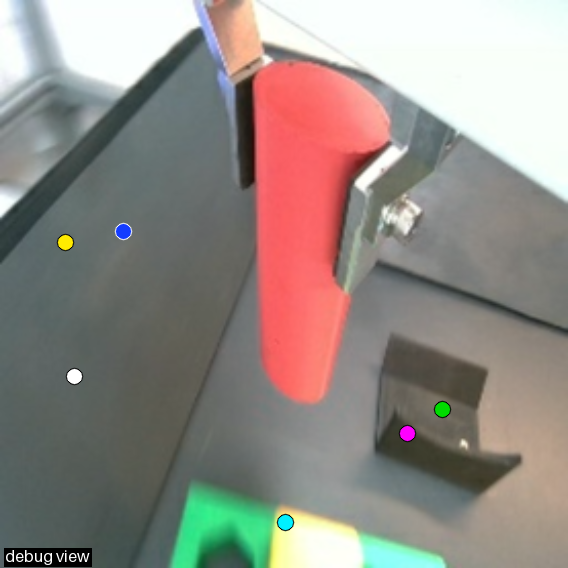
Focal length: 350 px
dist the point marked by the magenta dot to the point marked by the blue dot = 13 inches
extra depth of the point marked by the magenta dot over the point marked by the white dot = 2 inches
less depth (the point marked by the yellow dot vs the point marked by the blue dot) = the point marked by the yellow dot
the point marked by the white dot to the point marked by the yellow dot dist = 4 inches
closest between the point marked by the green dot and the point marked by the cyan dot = the point marked by the cyan dot
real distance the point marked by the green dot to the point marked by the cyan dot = 10 inches
